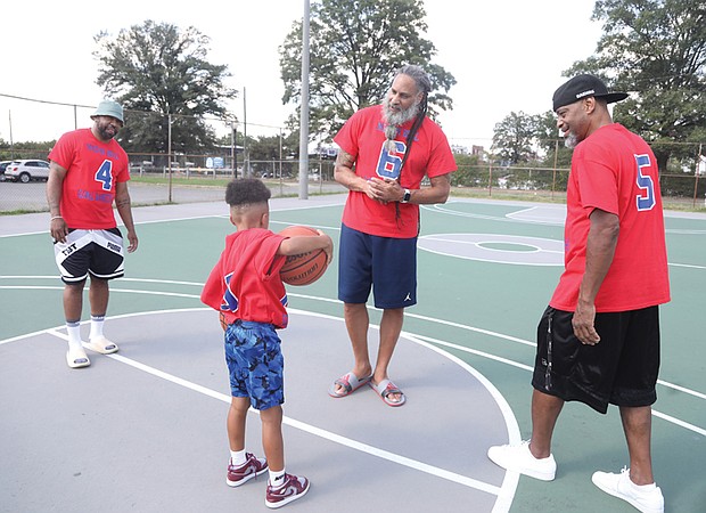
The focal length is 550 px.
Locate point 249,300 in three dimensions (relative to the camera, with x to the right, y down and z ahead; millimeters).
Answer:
(-470, 200, 2533)

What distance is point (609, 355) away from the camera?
8.41 ft

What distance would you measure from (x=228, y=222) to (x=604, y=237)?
1119cm

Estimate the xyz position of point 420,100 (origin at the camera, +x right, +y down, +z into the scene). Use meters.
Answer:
(0.44, -1.00, 3.58)

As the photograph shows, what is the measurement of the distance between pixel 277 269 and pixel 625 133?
168cm

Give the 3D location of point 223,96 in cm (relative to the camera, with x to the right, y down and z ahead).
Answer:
(-1230, -1523, 5281)

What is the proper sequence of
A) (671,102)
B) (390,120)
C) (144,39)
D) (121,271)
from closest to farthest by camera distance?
(390,120), (121,271), (671,102), (144,39)

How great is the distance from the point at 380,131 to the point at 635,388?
2.10m

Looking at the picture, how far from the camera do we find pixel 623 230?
2475mm

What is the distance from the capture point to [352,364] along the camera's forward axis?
4.40m

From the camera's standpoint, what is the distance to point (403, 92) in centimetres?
346

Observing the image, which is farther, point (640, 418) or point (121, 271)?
point (121, 271)

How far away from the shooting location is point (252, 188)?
102 inches

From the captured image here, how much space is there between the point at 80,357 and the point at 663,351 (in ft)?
16.0

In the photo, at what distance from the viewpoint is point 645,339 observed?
2.60m

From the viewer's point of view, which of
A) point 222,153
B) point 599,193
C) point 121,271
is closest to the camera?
point 599,193

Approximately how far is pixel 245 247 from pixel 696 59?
1597 inches

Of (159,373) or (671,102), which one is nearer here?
(159,373)

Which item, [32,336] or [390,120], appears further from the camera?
[32,336]

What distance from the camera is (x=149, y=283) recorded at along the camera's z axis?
22.4 feet

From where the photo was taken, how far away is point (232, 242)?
2598mm

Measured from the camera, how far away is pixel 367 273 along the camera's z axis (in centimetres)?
377

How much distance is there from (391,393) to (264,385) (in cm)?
144
